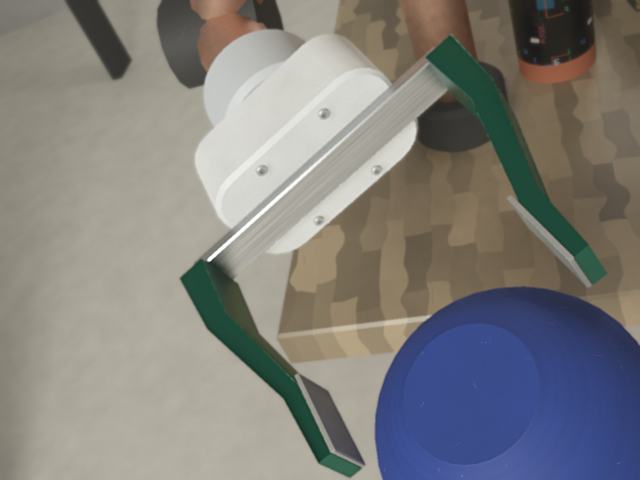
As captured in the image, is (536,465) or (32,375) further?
(32,375)

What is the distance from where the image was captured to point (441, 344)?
8.42 inches

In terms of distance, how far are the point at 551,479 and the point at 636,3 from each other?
0.470 m

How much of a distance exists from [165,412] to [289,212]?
3.553ft

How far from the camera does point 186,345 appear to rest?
1.408 meters

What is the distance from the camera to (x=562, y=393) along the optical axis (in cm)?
18.9

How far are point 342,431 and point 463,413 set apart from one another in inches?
2.16

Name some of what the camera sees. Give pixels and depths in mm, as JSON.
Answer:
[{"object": "bowl", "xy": [512, 393], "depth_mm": 194}]

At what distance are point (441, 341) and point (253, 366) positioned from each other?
7.6 centimetres

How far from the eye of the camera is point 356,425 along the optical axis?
115.4 centimetres

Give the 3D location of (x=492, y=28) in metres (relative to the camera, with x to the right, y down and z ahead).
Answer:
(0.144, -0.177, 0.603)

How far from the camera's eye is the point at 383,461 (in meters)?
0.220

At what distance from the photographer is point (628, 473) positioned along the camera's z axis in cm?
18.6

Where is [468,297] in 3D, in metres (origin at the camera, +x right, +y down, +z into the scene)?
(0.047, 0.018, 0.230)

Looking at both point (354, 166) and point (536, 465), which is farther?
point (354, 166)

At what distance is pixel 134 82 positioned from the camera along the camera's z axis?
233.7 centimetres

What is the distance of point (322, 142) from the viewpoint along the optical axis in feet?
0.976

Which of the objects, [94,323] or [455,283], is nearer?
[455,283]
